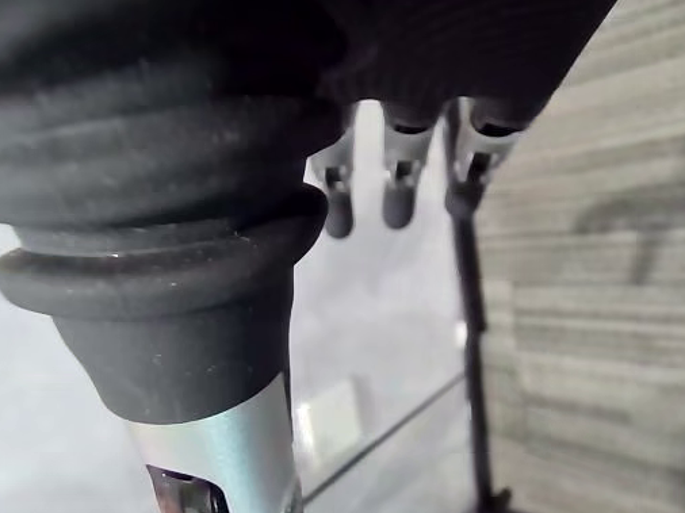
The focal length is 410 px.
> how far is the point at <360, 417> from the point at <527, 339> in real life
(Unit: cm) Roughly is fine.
The distance is about 33 cm.
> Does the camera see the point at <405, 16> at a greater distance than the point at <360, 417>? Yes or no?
No
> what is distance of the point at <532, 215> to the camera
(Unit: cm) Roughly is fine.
62 cm, roughly.
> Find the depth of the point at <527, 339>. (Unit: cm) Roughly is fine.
It's roughly 67 cm from the lens.
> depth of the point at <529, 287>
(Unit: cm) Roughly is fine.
Somewhere near 65 cm.
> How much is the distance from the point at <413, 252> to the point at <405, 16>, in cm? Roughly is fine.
Around 55 cm, point to point.
